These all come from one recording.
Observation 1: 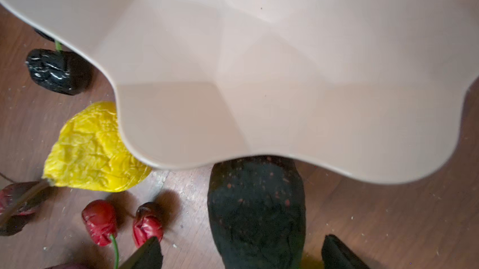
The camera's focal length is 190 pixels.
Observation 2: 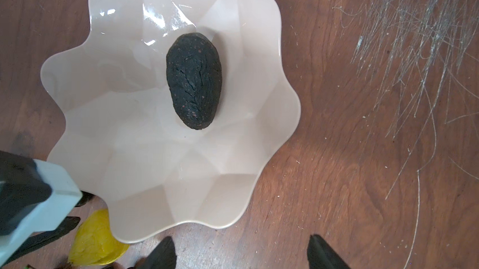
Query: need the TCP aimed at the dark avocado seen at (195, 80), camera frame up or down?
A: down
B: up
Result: B
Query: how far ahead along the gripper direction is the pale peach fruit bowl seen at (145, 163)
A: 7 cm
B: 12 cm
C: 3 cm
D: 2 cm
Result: B
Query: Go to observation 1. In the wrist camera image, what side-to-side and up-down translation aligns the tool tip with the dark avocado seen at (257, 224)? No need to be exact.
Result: right by 1 cm, up by 2 cm
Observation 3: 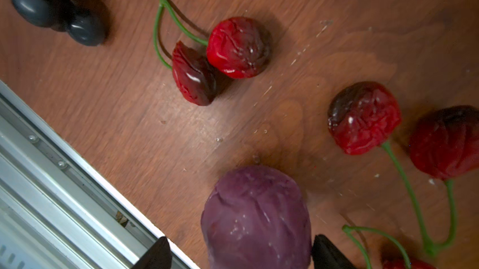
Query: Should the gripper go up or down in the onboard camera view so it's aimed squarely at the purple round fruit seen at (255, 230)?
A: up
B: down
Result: A
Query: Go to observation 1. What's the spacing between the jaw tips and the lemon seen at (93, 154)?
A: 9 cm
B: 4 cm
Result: A
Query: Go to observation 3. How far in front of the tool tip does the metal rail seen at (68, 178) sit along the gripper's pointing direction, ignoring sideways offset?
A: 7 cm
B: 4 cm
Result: A
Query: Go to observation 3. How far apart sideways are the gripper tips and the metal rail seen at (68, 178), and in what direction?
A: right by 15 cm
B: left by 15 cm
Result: B
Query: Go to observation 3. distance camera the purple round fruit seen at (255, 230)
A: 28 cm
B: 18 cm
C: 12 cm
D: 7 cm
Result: D
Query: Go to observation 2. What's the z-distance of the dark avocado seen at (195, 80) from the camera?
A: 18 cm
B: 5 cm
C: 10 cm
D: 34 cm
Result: A
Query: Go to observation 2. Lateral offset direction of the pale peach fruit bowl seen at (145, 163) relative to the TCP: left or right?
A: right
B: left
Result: B
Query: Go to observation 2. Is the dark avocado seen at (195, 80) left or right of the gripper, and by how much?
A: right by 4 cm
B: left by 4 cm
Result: B
